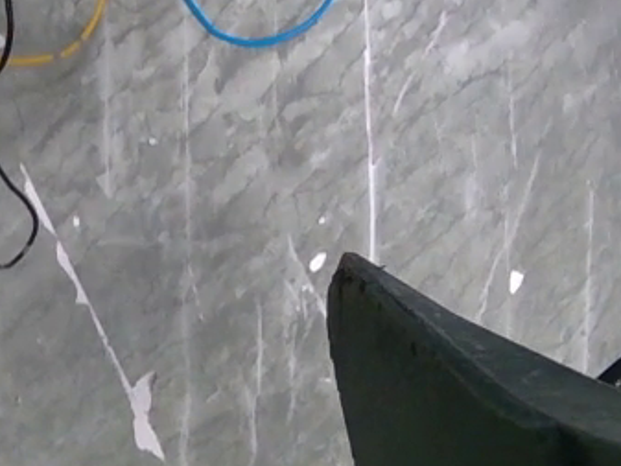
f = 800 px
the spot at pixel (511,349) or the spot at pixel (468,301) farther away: the spot at pixel (468,301)
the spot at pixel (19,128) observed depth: 0.228 m
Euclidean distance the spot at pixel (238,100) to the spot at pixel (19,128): 0.078 m
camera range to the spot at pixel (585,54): 0.373 m
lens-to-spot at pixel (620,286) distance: 0.413 m
